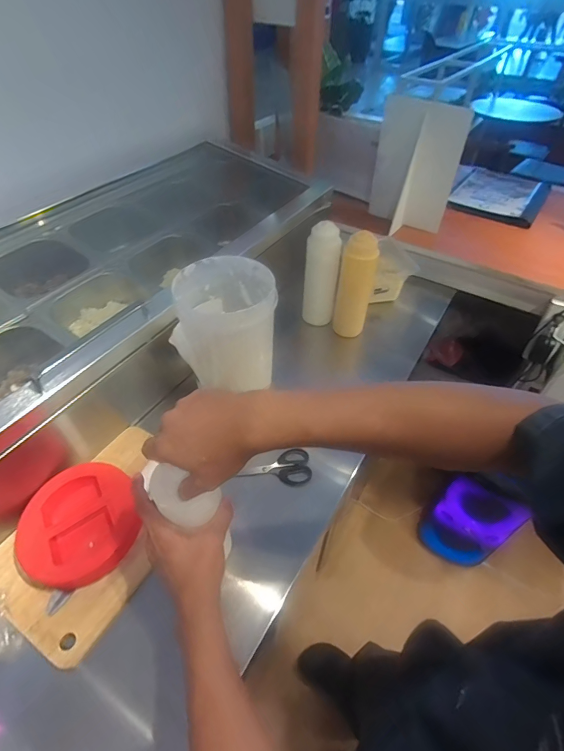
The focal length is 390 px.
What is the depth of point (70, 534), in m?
0.533
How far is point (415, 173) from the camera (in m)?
0.988
